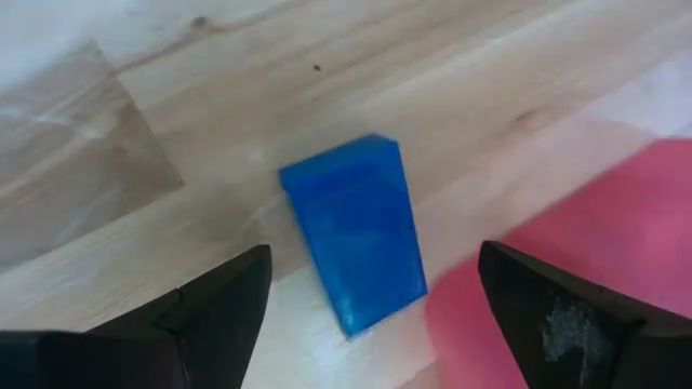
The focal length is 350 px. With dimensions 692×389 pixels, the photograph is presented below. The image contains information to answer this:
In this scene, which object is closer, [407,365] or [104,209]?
[104,209]

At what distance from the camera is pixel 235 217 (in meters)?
0.109

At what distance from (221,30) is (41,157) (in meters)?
0.054

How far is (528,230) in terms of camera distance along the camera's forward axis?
6.08 inches

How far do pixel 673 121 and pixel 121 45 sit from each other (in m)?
0.252

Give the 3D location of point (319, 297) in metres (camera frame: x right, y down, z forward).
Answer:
(-0.011, 0.038, 0.133)

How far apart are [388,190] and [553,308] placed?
0.169 ft

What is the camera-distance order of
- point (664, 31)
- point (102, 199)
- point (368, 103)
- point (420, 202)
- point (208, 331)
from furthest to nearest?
point (664, 31)
point (420, 202)
point (368, 103)
point (102, 199)
point (208, 331)

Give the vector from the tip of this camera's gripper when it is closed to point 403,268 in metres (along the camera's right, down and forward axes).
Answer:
(0.009, 0.005, 0.009)

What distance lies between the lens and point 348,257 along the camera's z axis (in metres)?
0.108

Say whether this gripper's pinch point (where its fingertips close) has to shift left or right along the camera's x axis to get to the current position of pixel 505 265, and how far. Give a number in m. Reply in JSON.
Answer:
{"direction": "right", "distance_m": 0.031}

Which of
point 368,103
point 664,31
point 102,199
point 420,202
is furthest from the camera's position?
point 664,31

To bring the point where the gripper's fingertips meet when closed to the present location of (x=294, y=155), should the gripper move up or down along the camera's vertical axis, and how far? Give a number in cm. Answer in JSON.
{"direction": "up", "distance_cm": 3.2}

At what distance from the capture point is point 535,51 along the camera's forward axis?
0.133 m

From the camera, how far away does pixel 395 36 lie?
0.357 ft

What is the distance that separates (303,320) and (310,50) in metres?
0.096

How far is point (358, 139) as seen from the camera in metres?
0.114

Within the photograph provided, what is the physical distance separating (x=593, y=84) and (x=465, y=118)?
70 mm

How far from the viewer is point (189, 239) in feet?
0.346

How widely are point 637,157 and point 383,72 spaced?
0.149 m

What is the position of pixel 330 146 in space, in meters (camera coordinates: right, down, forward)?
(-0.006, -0.017, 0.113)

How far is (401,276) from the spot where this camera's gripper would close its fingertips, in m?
0.015

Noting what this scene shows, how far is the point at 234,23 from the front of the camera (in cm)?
9.0

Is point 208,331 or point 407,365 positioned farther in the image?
point 407,365

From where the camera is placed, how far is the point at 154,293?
10.7 cm

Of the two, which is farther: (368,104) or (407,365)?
(407,365)

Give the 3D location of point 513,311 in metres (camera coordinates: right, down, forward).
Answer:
(0.042, 0.029, 0.089)
